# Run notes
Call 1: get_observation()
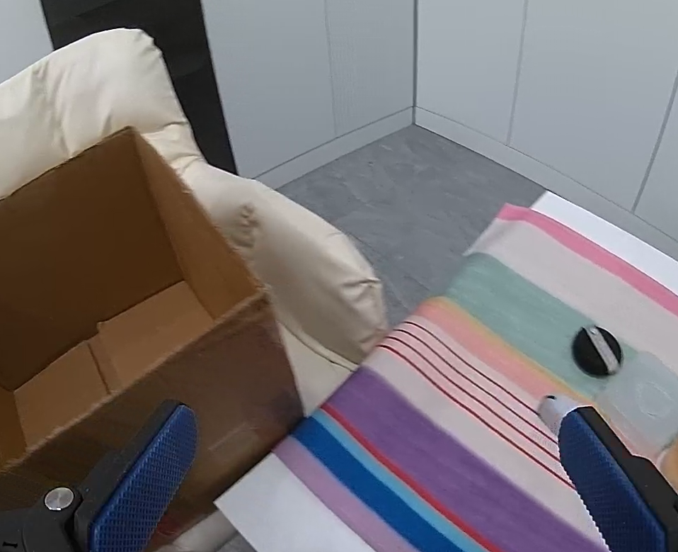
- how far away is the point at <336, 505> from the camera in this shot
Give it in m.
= 0.301
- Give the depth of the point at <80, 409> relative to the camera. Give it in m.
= 0.408
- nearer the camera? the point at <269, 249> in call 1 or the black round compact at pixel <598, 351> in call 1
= black round compact at pixel <598, 351> in call 1
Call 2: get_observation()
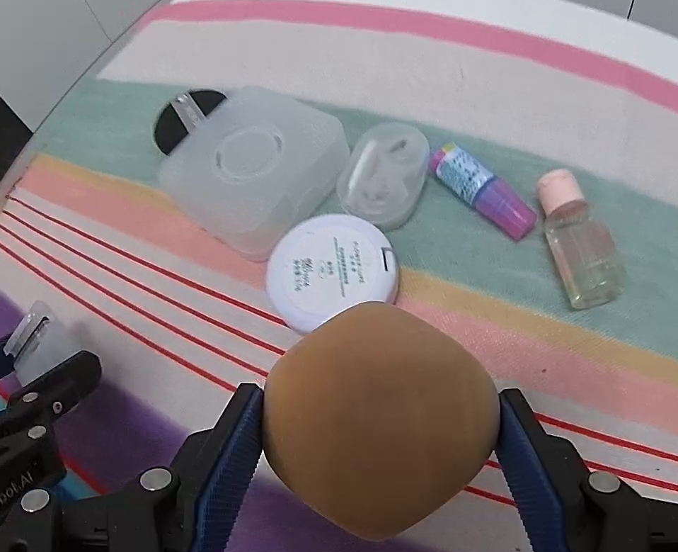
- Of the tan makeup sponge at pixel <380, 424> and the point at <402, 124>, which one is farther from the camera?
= point at <402, 124>
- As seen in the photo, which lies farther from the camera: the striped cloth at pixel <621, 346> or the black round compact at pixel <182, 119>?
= black round compact
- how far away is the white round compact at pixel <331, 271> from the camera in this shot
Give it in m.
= 0.182
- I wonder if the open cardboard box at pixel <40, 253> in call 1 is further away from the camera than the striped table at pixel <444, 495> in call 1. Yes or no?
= Yes.
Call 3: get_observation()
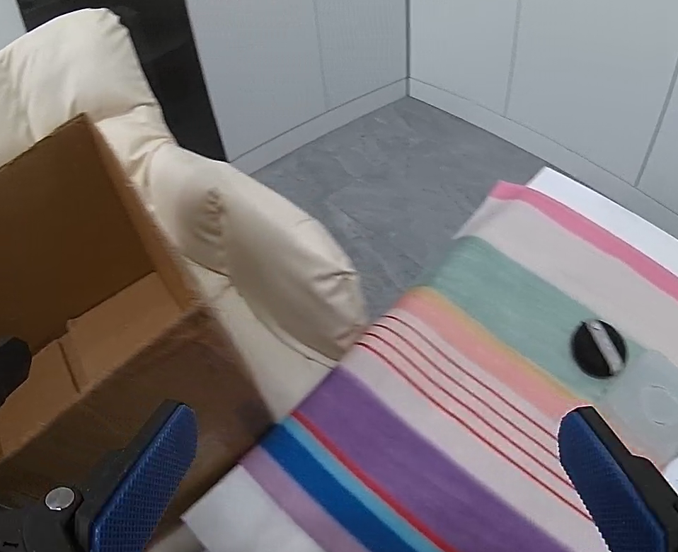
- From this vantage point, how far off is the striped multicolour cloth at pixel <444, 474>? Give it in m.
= 0.285
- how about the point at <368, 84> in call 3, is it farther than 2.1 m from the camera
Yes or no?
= No.
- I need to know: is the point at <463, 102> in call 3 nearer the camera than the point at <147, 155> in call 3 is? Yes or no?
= No.
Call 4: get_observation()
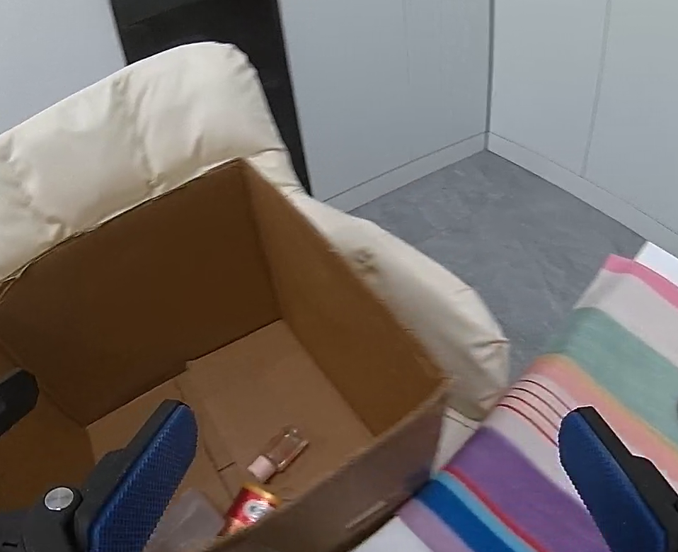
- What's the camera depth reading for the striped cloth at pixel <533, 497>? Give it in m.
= 0.296
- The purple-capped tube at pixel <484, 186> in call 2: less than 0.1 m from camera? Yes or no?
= No.
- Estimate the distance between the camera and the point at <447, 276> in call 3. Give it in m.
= 0.397
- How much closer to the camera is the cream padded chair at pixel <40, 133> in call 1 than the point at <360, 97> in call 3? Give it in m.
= 0.938
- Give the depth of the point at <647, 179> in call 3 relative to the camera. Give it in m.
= 0.952
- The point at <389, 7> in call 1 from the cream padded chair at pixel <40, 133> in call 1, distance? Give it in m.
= 1.163
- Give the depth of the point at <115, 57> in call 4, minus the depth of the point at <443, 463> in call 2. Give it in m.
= 0.659
